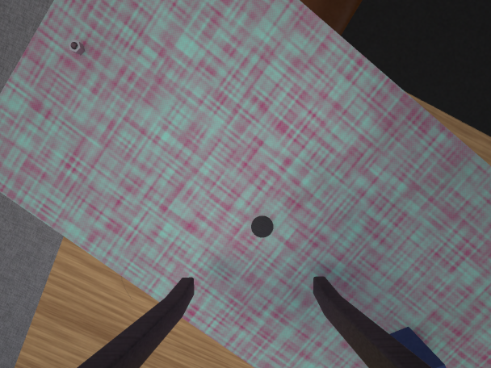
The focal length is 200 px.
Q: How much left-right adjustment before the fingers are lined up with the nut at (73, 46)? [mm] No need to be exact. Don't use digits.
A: left one hundred sixty-three millimetres
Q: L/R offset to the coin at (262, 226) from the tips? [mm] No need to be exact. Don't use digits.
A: right eight millimetres
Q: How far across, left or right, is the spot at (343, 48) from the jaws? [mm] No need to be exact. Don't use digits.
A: right eighty-two millimetres
